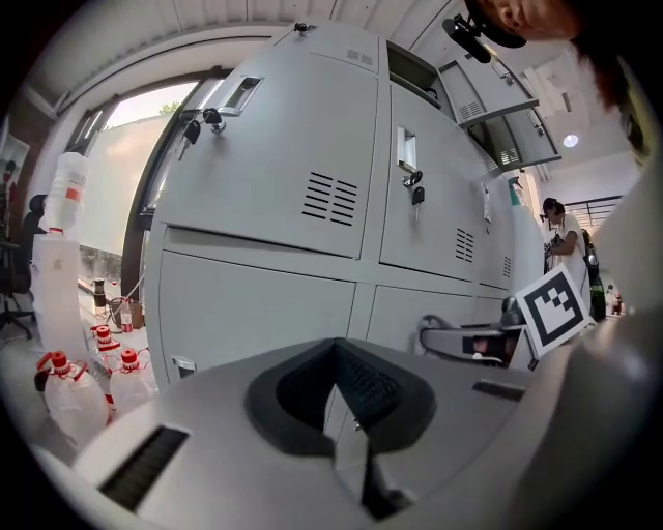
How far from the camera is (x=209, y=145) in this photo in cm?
13.8

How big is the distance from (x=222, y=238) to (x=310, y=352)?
0.530 ft

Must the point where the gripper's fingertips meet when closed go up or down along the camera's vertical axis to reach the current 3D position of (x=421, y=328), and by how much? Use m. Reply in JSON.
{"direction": "down", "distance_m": 0.037}

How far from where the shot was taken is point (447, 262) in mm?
251

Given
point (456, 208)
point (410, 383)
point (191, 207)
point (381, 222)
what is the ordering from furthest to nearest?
1. point (456, 208)
2. point (381, 222)
3. point (191, 207)
4. point (410, 383)

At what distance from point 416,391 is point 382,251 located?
184mm

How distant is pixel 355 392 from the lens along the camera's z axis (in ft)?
0.26

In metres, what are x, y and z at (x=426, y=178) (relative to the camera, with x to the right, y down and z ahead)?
(0.170, -0.157, 0.239)

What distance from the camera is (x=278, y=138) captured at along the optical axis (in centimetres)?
16.6

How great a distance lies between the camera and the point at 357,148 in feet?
0.66

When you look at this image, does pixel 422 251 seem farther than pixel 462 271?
No

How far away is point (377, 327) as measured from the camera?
214 millimetres

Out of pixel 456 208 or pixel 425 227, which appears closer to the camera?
pixel 425 227

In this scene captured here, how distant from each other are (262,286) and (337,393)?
197mm

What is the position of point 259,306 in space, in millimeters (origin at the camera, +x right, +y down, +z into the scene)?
(-87, 51, 172)

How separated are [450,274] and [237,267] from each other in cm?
34.4

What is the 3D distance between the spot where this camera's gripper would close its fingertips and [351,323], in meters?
0.10

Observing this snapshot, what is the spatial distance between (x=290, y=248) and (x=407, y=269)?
6.83 inches

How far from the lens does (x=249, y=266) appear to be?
16.9 cm

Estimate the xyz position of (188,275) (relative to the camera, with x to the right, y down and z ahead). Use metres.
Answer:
(-0.175, 0.014, 0.148)

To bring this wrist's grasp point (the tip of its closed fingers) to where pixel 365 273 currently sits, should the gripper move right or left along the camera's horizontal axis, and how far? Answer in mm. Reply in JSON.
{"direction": "right", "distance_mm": 35}

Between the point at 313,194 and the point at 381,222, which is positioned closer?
the point at 313,194

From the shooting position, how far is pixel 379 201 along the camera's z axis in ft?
0.70

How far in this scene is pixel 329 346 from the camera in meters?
0.10

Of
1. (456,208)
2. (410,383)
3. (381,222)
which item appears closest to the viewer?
(410,383)

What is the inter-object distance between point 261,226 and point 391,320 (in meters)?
0.22

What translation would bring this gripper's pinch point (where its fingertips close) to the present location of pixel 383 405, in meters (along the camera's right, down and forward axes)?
(0.016, 0.014, -0.053)
